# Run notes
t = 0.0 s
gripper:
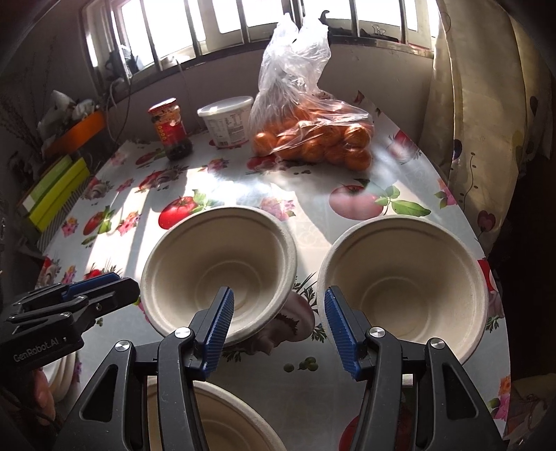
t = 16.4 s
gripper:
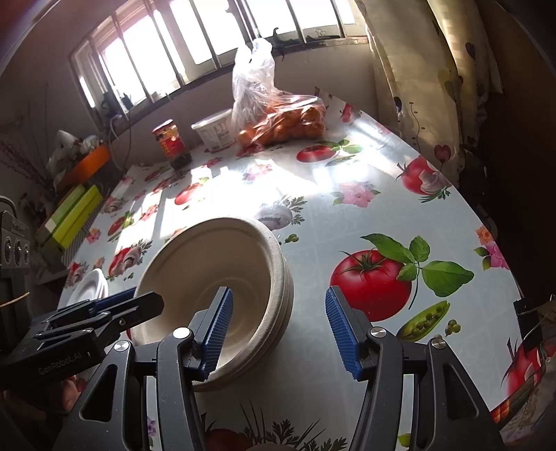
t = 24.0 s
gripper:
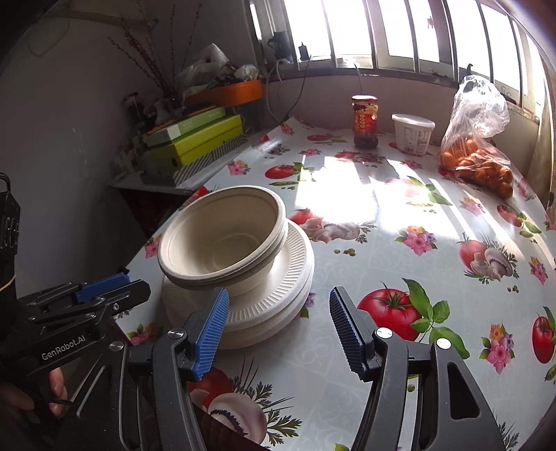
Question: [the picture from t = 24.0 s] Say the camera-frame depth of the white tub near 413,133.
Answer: 39.2 cm

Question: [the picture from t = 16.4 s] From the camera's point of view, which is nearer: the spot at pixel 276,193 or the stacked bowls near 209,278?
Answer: the stacked bowls near 209,278

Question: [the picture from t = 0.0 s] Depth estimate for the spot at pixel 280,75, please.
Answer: 26.0 cm

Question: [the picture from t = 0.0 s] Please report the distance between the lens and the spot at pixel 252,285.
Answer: 19.1 cm

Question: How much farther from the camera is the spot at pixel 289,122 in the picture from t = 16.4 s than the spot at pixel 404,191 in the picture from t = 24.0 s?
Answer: 6.6 cm

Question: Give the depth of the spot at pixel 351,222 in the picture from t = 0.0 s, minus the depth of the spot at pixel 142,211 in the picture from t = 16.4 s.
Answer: -18.6 cm

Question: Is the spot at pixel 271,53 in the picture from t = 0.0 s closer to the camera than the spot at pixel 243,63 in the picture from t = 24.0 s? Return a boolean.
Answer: true

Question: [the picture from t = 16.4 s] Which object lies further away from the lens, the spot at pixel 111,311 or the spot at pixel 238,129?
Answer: the spot at pixel 238,129

